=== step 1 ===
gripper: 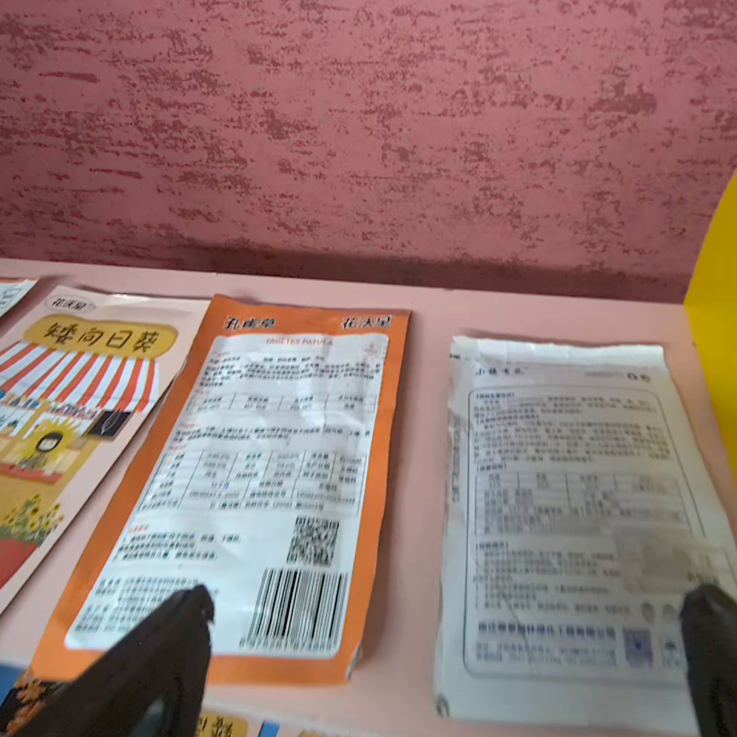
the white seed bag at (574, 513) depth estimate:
18.8cm
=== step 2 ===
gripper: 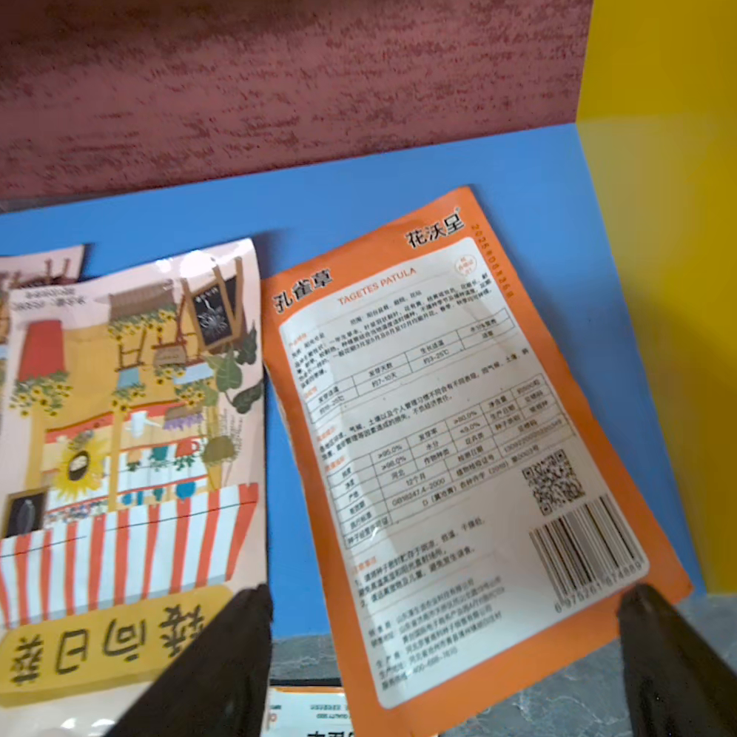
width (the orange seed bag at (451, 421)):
10.8cm
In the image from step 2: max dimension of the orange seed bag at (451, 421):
17.2cm
